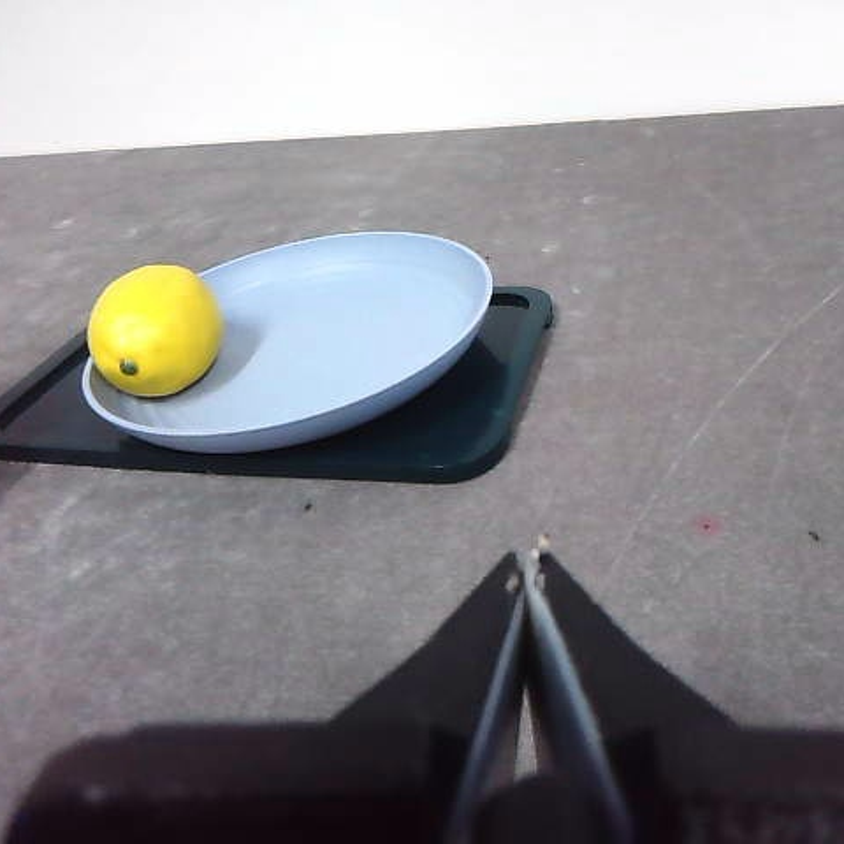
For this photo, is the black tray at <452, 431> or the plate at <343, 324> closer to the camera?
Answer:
black tray
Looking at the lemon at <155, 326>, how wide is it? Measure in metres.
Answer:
0.062
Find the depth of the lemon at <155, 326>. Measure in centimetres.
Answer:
36.1
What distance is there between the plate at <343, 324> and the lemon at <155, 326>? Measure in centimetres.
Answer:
9.6
